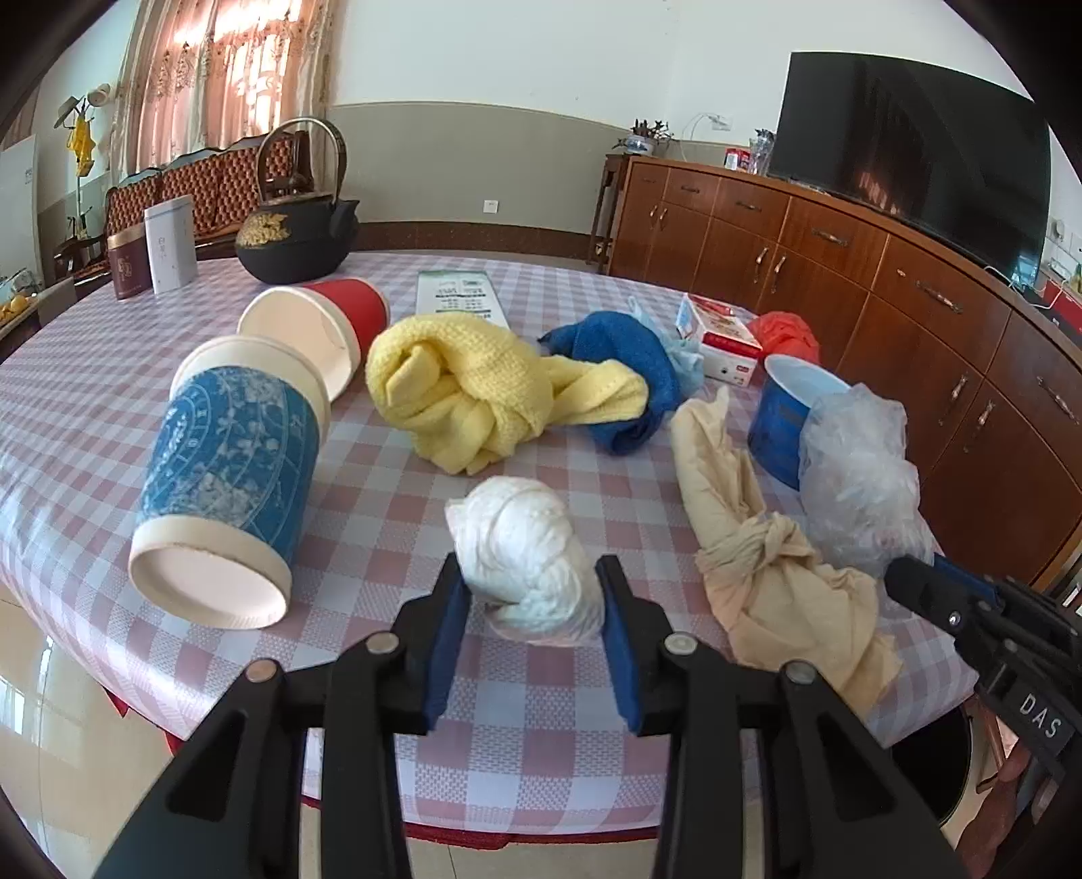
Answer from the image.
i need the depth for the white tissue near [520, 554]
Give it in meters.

0.093 m

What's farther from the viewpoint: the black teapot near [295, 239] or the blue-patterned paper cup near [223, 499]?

the black teapot

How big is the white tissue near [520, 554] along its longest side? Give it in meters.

0.048 m

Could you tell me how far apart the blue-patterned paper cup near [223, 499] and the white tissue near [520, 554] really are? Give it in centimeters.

7.9 cm

